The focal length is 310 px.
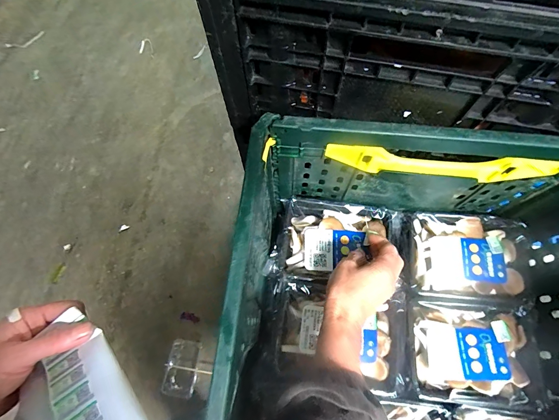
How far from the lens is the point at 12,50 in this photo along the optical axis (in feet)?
5.066

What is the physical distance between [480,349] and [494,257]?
0.128 m

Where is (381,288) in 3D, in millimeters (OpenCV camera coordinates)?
(119, 91, 358)

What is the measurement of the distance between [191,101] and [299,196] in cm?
125.8

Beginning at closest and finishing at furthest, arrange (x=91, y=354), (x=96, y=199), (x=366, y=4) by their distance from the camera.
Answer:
(x=366, y=4)
(x=91, y=354)
(x=96, y=199)

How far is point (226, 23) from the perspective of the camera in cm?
26.1

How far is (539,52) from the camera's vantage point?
0.232 m

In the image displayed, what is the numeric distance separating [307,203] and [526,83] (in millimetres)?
281

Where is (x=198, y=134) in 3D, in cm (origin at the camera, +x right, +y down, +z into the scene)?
(-39.4, -36.6, 148.9)

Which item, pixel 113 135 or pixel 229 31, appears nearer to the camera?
pixel 229 31

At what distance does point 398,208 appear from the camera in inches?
18.43

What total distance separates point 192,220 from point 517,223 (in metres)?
1.151

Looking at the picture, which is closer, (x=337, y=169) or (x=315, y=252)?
(x=337, y=169)

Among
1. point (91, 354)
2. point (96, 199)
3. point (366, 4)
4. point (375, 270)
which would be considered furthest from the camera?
point (96, 199)

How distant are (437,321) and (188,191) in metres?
1.193

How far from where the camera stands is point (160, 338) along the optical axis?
1172mm

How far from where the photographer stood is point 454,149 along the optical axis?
11.79 inches

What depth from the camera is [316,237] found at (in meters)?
0.452

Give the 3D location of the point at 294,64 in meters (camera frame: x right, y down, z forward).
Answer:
(0.015, -0.144, 0.304)

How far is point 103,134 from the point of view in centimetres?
144.7

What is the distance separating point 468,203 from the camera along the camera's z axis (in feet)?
1.456

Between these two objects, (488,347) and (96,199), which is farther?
(96,199)

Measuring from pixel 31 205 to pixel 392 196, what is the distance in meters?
1.537
